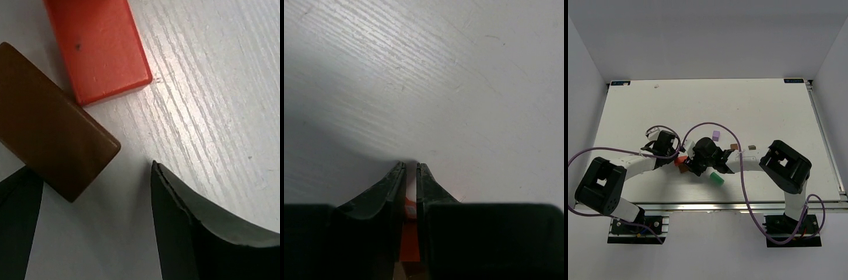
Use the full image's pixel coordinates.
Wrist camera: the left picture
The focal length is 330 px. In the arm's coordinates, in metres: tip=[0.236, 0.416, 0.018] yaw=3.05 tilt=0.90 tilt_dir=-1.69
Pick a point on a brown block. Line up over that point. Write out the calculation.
Brown block: at (36, 121)
Going straight down, the gripper lands at: (95, 171)
Gap right in the picture ~ -0.022 m
Gap up in the picture ~ 0.021 m
Picture right, in the arm's axes = (cos(yaw), sin(yaw)) = (cos(3.05), sin(3.05)) = (-0.996, 0.091)
Picture up, in the arm's axes = (-sin(yaw), cos(yaw)) = (-0.091, -0.996)
Move = gap right * picture right + gap up * picture up = -0.022 * (-0.996, 0.091) + 0.021 * (-0.091, -0.996) = (0.020, -0.023) m
New position = tip + move = (0.236, 0.416) + (0.020, -0.023) = (0.256, 0.393) m
Distance to move = sqrt(0.020**2 + (-0.023)**2) = 0.030 m
Lined up before moving (within 0.02 m)? 0.030 >= 0.02, so no
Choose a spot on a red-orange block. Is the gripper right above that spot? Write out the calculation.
Red-orange block: at (90, 24)
Going straight down, the gripper lands at: (95, 171)
Gap right in the picture ~ -0.002 m
Gap up in the picture ~ 0.056 m
Picture right, in the arm's axes = (cos(yaw), sin(yaw)) = (cos(3.05), sin(3.05)) = (-0.996, 0.091)
Picture up, in the arm's axes = (-sin(yaw), cos(yaw)) = (-0.091, -0.996)
Move = gap right * picture right + gap up * picture up = -0.002 * (-0.996, 0.091) + 0.056 * (-0.091, -0.996) = (-0.003, -0.056) m
New position = tip + move = (0.236, 0.416) + (-0.003, -0.056) = (0.233, 0.360) m
Distance to move = sqrt((-0.003)**2 + (-0.056)**2) = 0.056 m
Lined up (within 0.02 m)? 0.056 >= 0.02, so no
